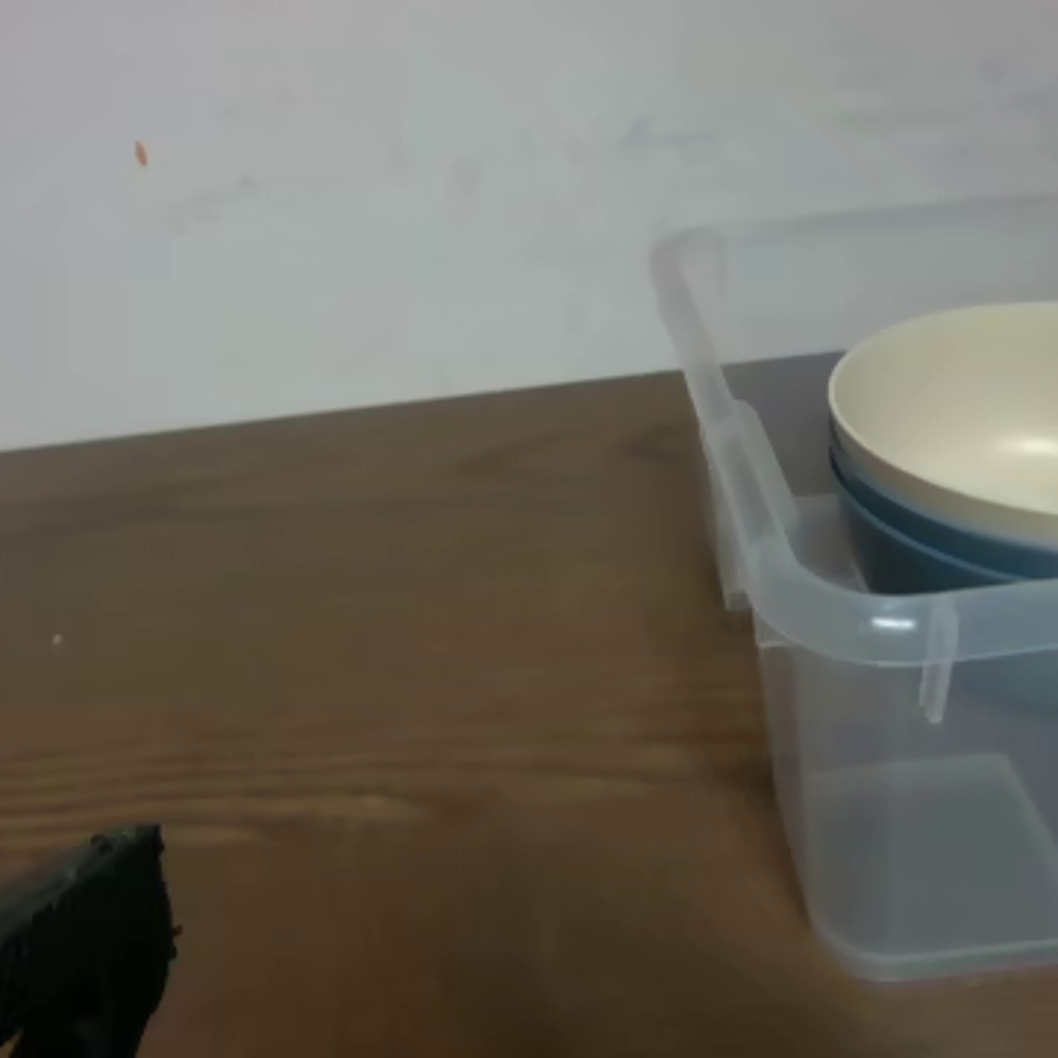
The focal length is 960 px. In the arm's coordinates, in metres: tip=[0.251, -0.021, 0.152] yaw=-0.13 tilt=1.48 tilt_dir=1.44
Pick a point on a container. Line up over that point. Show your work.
Container: pixel (944, 783)
Spot straight below the gripper: below the picture
Gap right in the picture: about 0.070 m
Gap up in the picture: about 0.086 m
Picture right, in the arm's axes = (cos(yaw), sin(yaw)) = (cos(-0.13), sin(-0.13)) = (0.992, -0.130)
Picture up, in the arm's axes = (-sin(yaw), cos(yaw)) = (0.130, 0.992)
Move = gap right * picture right + gap up * picture up = 0.070 * (0.992, -0.130) + 0.086 * (0.130, 0.992) = (0.081, 0.076) m
New position = tip + move = (0.251, -0.021) + (0.081, 0.076) = (0.332, 0.055) m
Length of the move = sqrt(0.081^2 + 0.076^2) = 0.111 m
Already lined up (within 0.02 m)? 0.111 >= 0.02, so no
